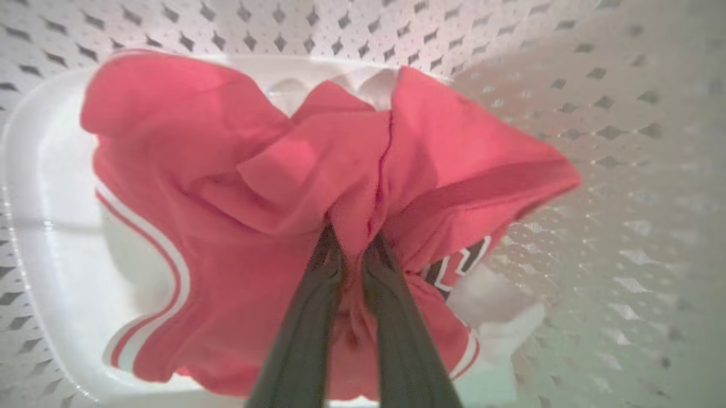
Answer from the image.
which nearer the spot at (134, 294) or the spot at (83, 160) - the spot at (83, 160)
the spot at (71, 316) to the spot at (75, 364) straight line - 0.028 m
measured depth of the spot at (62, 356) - 0.138 m
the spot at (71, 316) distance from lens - 0.140 m
